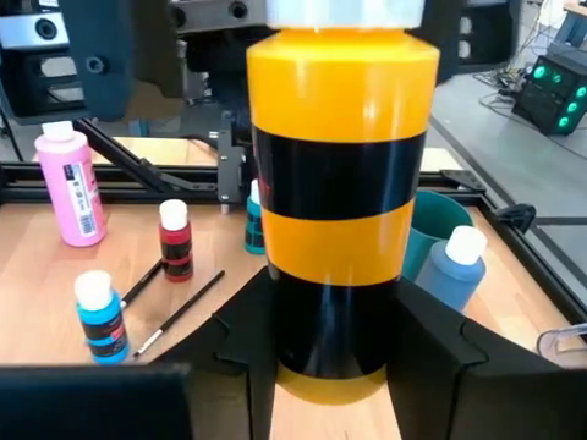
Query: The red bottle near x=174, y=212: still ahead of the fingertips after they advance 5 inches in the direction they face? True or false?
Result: true
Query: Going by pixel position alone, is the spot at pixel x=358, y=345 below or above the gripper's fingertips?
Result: below
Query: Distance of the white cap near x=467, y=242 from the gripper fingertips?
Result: approx. 10.3 inches
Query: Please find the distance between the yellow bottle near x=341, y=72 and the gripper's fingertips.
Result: approx. 2.5 inches
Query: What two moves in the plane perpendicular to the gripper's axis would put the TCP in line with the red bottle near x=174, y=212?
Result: left by 5.3 inches and down by 3.3 inches
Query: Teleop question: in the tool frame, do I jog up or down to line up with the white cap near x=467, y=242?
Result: down
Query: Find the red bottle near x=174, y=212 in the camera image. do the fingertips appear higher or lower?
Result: lower
